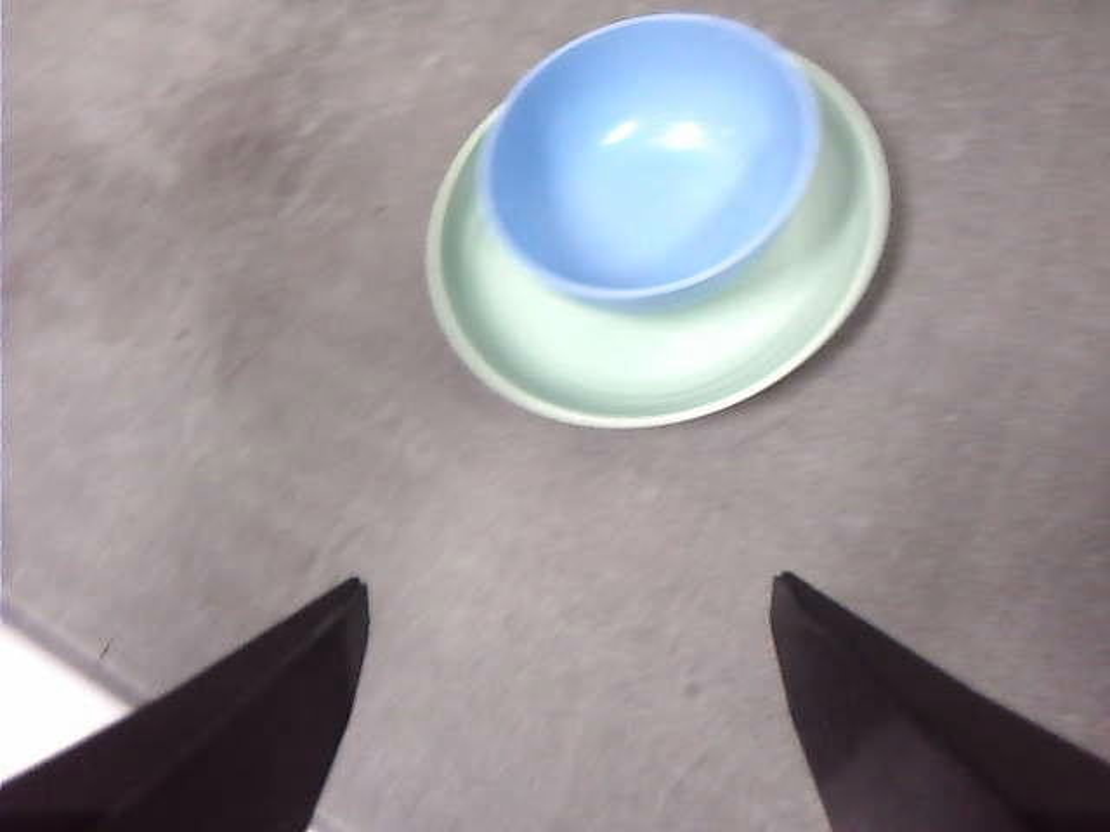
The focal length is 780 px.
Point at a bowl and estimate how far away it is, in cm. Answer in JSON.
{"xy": [651, 146], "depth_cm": 39.0}
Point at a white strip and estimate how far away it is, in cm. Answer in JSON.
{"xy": [35, 711], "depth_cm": 35.5}
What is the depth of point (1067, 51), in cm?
35.6
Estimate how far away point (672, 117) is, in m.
0.391
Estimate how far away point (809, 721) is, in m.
0.107
